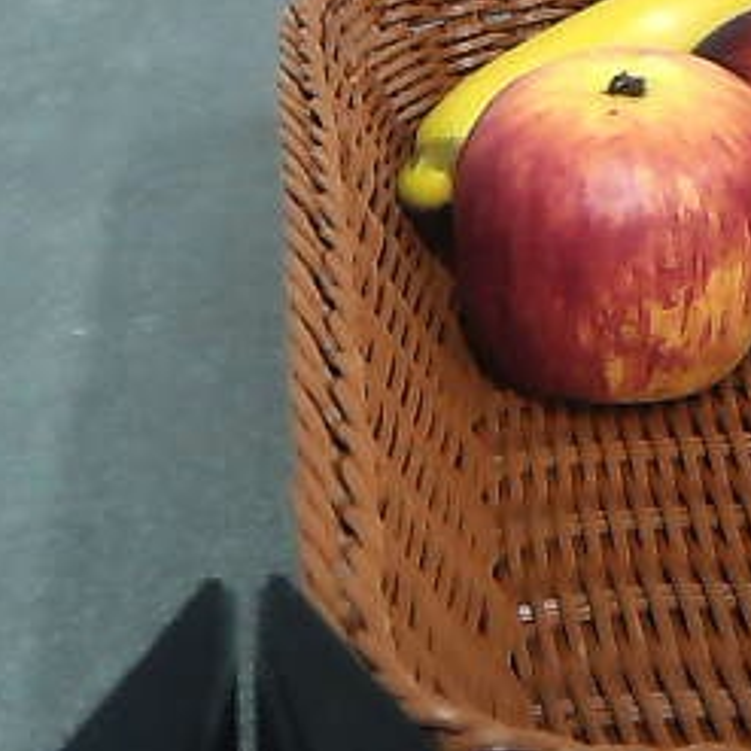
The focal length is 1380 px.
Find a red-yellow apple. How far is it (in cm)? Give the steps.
Location: (627, 171)
Edge pixels: (624, 50), (624, 402)
Apparent size = 402 − 50 = 352 px
Real size ≈ 7.4 cm
Depth = focal length × real size ÷ apparent size = 1380 × 7.4 ÷ 352 = 29.0 cm
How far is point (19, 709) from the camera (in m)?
0.265
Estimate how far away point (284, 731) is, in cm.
9.6
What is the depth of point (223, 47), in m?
0.522
